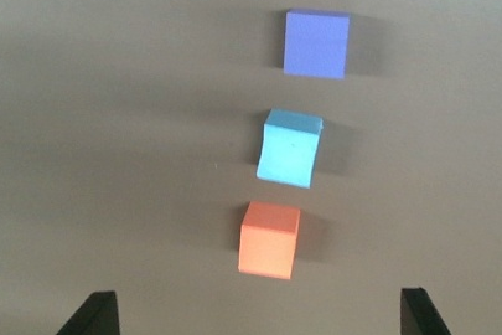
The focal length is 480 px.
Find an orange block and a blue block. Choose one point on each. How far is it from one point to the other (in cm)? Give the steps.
Orange block: at (268, 238), depth ≈ 54.3 cm
Blue block: at (293, 133), depth ≈ 50.0 cm
Difference in the image plane ≈ 12.3 cm
Depth difference = 54.3 - 50.0 = 4.3 cm
Total distance = √(difference in the image plane² + depth difference²) = √(12.3² + 4.3²) = 13.0 cm
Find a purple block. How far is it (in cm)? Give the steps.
Pixel: (317, 34)
Edges: (313, 75), (318, 11)
Size in the image = √((318 - 313)² + (75 - 11)²) = 64 px
Actual size ≈ 6.2 cm
Depth = focal length × actual size / size in the image = 480 × 6.2 / 64 = 46.5 cm
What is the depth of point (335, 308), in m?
0.629
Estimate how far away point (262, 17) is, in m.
0.520
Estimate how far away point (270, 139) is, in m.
0.505
